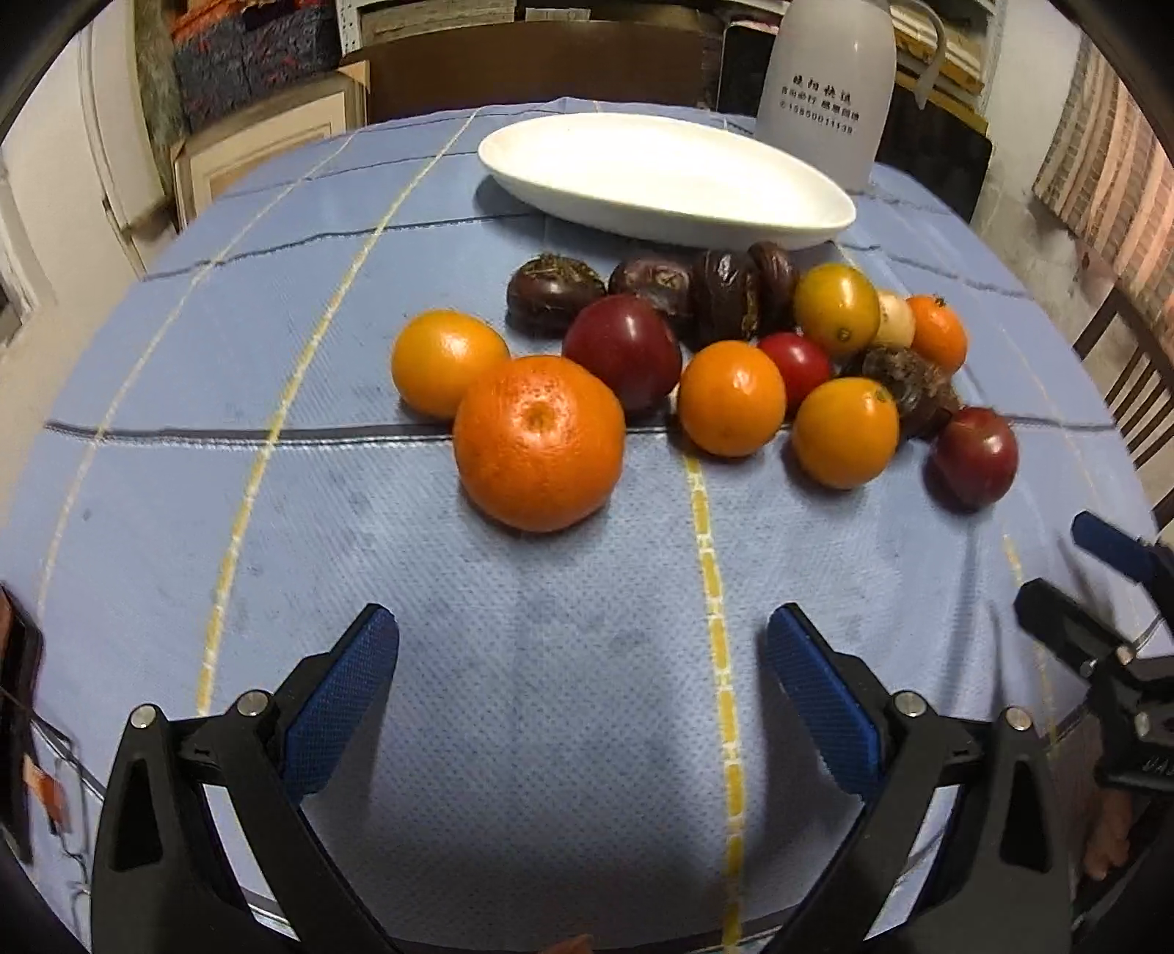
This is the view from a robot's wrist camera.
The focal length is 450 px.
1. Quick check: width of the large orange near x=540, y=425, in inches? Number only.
1.7
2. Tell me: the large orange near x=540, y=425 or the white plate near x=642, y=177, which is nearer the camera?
large orange
